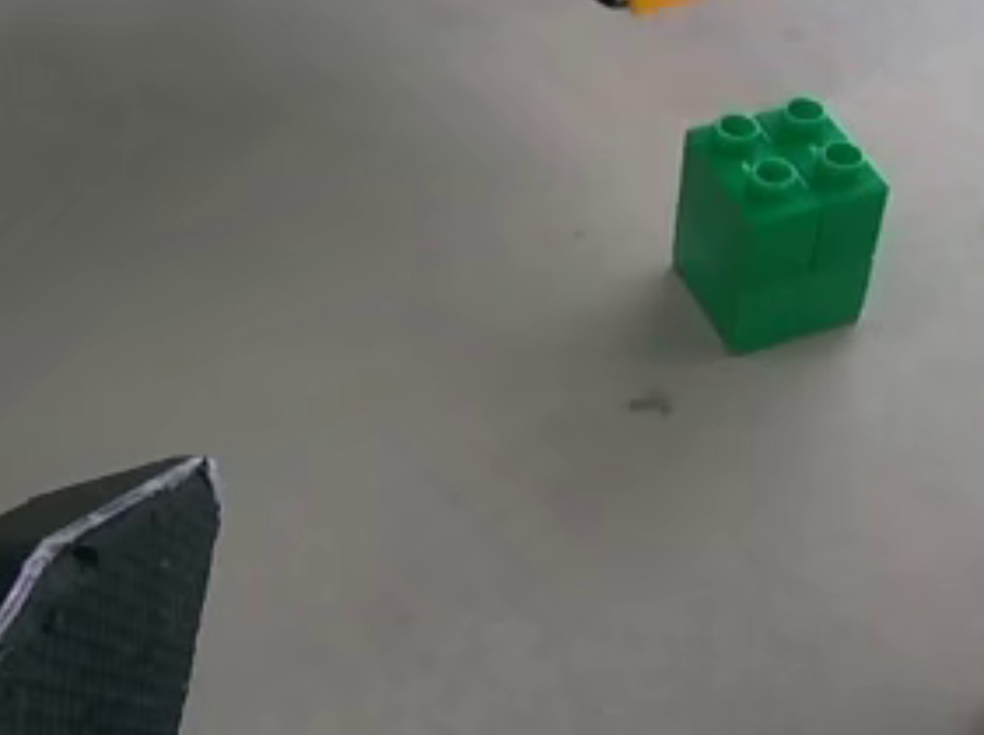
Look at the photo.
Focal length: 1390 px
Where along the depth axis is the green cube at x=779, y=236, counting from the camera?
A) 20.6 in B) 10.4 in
B
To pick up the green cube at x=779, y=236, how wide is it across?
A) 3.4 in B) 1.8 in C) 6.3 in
B
